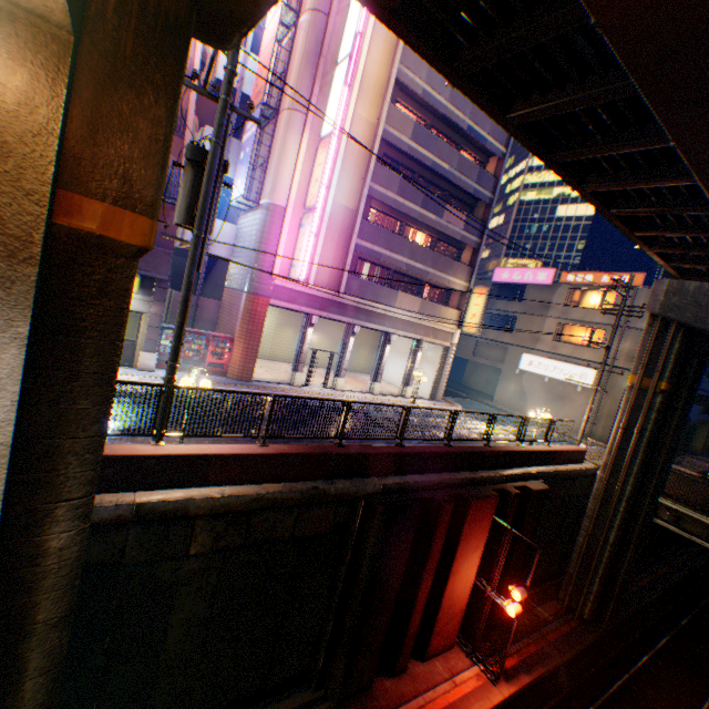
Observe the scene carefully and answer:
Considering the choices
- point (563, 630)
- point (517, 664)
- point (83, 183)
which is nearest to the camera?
point (83, 183)

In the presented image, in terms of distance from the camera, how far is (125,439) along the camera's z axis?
9.84 meters

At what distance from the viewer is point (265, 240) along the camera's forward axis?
58.0 feet

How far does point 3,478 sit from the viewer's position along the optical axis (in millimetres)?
3559

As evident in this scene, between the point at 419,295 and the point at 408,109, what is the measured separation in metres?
11.4

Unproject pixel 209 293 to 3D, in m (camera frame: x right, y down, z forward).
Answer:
(-10.26, -4.36, 25.16)

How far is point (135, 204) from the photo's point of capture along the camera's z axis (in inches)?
155

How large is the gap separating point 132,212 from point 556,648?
64.1 ft

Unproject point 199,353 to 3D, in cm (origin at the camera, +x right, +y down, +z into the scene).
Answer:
(-772, -3, 1770)

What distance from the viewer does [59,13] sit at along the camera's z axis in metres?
2.89

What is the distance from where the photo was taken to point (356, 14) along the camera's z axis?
16.2m

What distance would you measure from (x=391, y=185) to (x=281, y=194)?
22.0 ft

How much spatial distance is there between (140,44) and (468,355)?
119 ft

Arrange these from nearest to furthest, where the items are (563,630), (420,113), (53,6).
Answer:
(53,6), (563,630), (420,113)

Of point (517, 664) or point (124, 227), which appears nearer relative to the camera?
point (124, 227)

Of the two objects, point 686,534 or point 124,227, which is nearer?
point 124,227

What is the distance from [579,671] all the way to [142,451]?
18.8m

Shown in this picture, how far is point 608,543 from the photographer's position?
15586 mm

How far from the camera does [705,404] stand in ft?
106

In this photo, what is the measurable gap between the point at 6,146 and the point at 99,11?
5.42ft

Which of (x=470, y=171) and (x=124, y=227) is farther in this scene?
(x=470, y=171)

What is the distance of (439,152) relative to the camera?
2169cm

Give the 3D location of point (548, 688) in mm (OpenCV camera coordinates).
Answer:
(7190, 12351, 13109)
